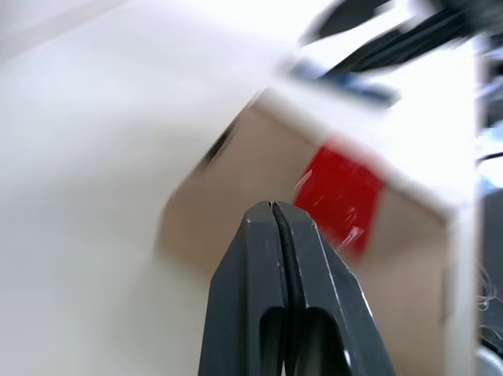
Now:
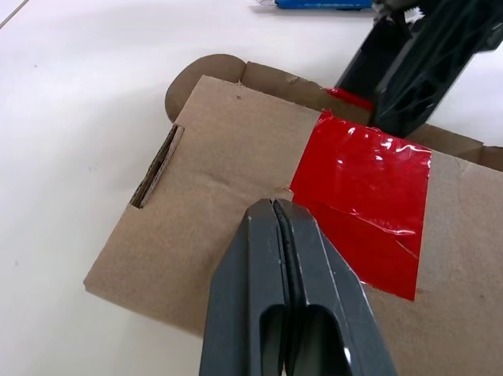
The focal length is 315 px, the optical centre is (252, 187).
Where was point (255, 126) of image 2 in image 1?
[277, 123]
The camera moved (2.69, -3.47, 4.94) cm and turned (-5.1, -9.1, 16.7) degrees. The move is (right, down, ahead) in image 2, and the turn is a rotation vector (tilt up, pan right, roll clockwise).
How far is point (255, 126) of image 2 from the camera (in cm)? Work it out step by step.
Match in image 1: (277, 123)
Lens distortion: small
With the camera's turn undone = (277, 123) rotated by (5.1, 9.1, -16.7) degrees = (304, 80)
Shift in x = 304 − 255 = 49 px
Pixels from centre = 304 − 252 = 52 px
Depth = (focal length × move right − pixels from centre × move ahead) / shift = (315 × 2.69 − 52 × 4.94) / 49 = (847.35 − 256.88) / 49 = 590.47 / 49 = 12.1 cm
